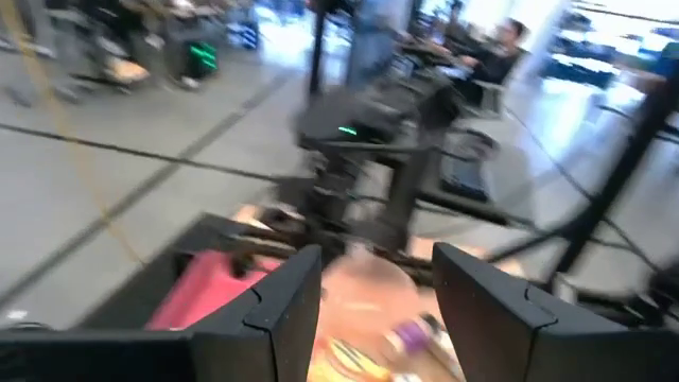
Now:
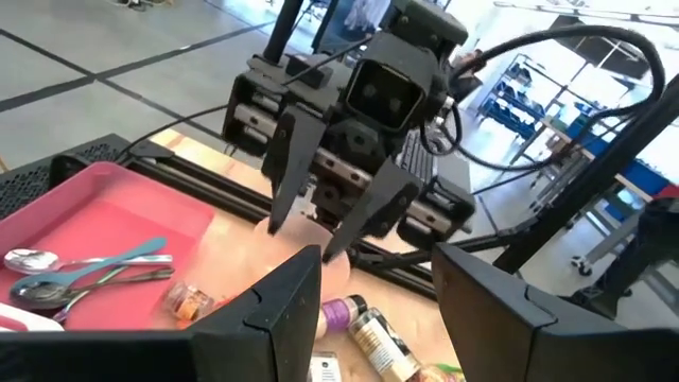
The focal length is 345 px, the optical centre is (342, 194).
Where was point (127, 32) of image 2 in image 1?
[195, 114]
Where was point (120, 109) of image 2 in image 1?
[205, 183]
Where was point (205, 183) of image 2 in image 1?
[286, 244]
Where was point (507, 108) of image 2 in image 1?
[572, 63]
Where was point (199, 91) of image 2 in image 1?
[263, 146]
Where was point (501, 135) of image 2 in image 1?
[574, 92]
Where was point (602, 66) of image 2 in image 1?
out of view
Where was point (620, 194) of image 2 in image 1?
out of view
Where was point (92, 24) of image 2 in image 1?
[169, 118]
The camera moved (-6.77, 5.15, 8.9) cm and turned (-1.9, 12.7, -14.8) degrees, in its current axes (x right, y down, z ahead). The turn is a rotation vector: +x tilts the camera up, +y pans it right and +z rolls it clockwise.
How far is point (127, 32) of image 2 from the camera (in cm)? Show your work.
Same point in image 1: (195, 114)
Lens distortion: small
With the camera's turn undone = (195, 114) rotated by (1.9, -12.7, 14.8) degrees = (124, 41)
Shift in y = 41 - 32 = 9 px, too small to triangulate
Depth ≈ 308.3 cm
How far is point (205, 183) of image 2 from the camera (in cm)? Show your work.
Same point in image 1: (286, 244)
Lens distortion: small
With the camera's turn undone = (286, 244) rotated by (1.9, -12.7, 14.8) degrees = (194, 208)
Shift in y = 208 - 183 = 25 px
Pixels from centre = 208 - 194 = 14 px
Depth = (focal length * move down - pixels from centre * move ahead) / shift = (345 * 5.15 - 14 * 8.9) / 25 = (1776.75 - 124.6) / 25 = 1652.15 / 25 = 66.1 cm
